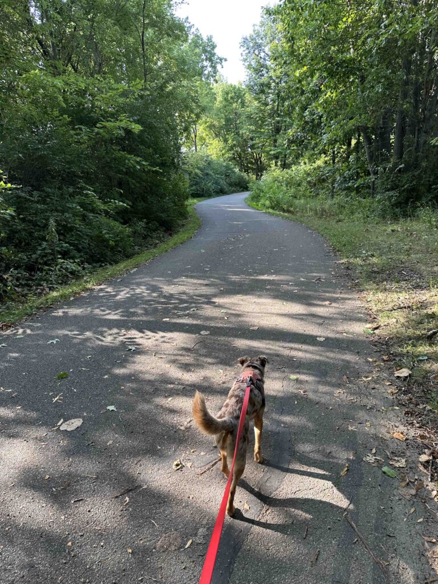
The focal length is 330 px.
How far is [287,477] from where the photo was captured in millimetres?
2461

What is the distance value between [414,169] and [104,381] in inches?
596

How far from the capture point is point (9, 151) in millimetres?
8258

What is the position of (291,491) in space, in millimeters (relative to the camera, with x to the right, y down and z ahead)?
(518, 1435, 2340)

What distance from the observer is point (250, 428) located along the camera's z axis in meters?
3.08

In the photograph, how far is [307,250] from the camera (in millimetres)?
10141

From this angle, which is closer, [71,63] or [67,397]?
[67,397]

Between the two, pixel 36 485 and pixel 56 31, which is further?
pixel 56 31

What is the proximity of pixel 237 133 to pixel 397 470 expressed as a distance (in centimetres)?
5892

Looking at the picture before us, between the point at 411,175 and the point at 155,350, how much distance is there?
13867 millimetres

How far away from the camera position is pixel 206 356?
423 cm

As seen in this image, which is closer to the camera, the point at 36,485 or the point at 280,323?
the point at 36,485

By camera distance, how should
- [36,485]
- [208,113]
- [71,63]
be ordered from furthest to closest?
[208,113] → [71,63] → [36,485]

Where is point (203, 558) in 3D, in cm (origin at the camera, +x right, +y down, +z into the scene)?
(-9, 158, 193)

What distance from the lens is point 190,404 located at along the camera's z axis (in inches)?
131

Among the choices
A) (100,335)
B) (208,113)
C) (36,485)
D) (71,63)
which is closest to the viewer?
(36,485)

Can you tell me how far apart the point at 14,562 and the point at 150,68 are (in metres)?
20.5

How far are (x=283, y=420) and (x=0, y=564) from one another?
7.29 feet

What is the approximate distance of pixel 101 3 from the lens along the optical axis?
520 inches

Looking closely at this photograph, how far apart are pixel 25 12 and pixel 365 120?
12720 mm

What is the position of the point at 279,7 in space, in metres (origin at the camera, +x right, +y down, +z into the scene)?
(2.27, -10.63, 12.19)

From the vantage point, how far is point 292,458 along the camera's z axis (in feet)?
8.59

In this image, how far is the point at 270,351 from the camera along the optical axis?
14.0ft
